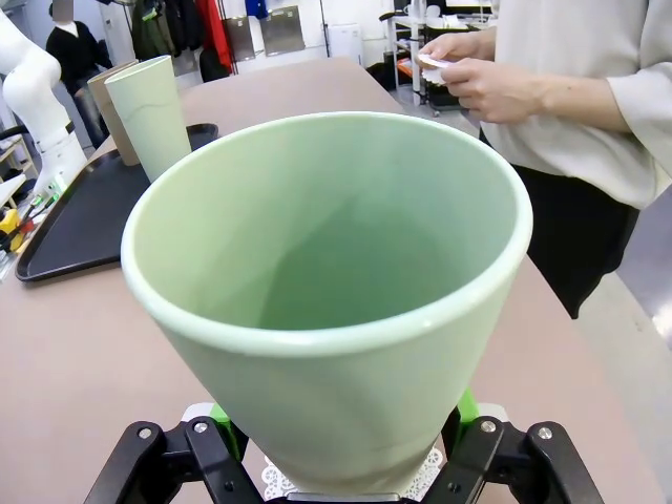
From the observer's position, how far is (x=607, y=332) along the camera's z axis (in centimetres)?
107.1

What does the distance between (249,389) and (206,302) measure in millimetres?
51

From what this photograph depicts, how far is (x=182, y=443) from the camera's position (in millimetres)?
91

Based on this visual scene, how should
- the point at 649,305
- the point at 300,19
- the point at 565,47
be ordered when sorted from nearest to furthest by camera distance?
the point at 565,47
the point at 649,305
the point at 300,19

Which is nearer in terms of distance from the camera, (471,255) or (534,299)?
(471,255)

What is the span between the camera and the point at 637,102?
0.265m

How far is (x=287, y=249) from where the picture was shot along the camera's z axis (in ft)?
0.413

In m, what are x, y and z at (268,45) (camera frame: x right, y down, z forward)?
(-0.533, -2.057, 3.184)

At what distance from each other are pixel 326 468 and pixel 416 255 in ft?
0.226

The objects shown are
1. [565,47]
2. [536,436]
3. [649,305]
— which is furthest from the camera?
[649,305]

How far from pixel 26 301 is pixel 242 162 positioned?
1.372 feet

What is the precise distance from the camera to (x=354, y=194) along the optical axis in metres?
0.118

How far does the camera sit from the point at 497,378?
0.198 metres

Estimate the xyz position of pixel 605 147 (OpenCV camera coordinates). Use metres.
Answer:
(0.326, -0.135, 0.346)

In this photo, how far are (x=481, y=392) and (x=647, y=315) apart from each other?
55.51 inches

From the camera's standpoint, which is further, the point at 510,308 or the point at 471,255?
the point at 510,308

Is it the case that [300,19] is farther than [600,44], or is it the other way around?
[300,19]

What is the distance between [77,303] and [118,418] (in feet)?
0.528

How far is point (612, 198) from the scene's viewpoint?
0.377 m

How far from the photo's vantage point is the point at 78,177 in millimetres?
544

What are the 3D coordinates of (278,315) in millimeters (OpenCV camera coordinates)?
(-17, 19, 137)

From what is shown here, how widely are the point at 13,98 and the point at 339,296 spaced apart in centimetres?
87.4

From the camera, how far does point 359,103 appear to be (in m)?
0.595
